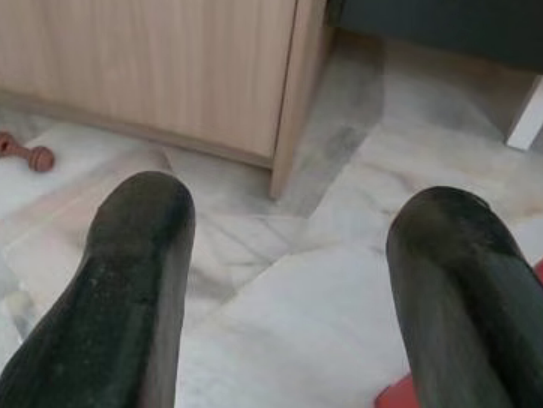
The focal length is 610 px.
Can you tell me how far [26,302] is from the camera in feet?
2.588

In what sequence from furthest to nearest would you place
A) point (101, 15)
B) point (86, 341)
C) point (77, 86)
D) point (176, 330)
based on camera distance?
point (77, 86) > point (101, 15) > point (176, 330) > point (86, 341)

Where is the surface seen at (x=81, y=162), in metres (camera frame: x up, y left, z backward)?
(0.065, 0.299, -0.945)

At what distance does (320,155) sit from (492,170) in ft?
0.950

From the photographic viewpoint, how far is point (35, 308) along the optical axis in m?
0.786

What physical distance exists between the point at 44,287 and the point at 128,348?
2.638ft

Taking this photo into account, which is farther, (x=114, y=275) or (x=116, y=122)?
(x=116, y=122)

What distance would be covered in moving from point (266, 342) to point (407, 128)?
1.585 ft

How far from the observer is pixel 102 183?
922mm

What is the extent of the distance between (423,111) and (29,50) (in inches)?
26.38

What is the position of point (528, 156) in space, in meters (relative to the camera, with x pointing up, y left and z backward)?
(0.081, -0.440, -1.053)

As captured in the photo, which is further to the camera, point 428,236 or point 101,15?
point 101,15

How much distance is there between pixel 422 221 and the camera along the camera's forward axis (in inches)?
3.80

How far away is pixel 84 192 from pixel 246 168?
25.3 cm

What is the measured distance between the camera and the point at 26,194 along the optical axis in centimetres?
89.7

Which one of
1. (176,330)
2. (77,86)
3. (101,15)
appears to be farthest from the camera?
(77,86)

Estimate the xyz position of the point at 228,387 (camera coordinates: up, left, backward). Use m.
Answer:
(-0.225, 0.053, -0.747)

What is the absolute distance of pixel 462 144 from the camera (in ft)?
3.465

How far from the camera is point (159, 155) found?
971 millimetres

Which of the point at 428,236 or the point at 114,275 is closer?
the point at 114,275

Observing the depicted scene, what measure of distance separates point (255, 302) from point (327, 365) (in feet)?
0.415

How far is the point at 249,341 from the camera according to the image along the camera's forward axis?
788 millimetres

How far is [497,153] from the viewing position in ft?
3.448
